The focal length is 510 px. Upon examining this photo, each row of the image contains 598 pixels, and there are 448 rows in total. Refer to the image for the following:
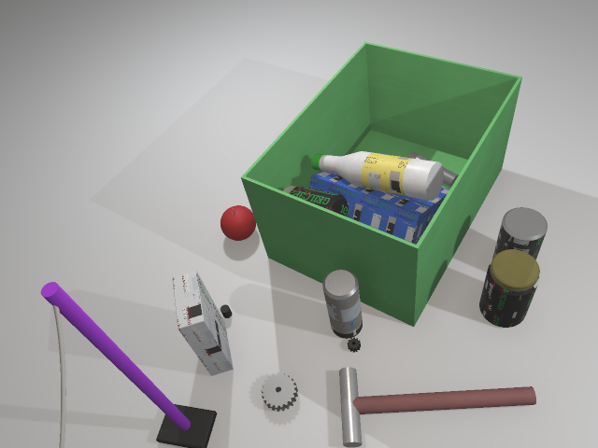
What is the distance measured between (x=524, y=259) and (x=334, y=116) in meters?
0.438

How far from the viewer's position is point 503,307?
76.4cm

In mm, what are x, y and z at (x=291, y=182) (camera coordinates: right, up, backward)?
(-14, 76, -930)

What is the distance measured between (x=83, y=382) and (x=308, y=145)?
22.22 inches

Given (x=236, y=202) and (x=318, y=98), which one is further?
(x=236, y=202)

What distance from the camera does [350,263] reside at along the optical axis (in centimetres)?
80.1

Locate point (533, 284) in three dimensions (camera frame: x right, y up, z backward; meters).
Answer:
(0.333, -0.085, -0.721)

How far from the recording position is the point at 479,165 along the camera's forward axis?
816 mm

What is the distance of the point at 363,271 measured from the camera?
79.4 centimetres

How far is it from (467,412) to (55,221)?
90.5 centimetres

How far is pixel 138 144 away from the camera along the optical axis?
1242 mm

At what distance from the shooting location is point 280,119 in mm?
1222

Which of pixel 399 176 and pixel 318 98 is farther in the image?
pixel 318 98

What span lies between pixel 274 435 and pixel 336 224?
329mm

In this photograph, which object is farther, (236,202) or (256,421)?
(236,202)

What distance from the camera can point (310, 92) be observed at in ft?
4.163

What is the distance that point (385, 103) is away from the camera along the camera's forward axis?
3.488 feet
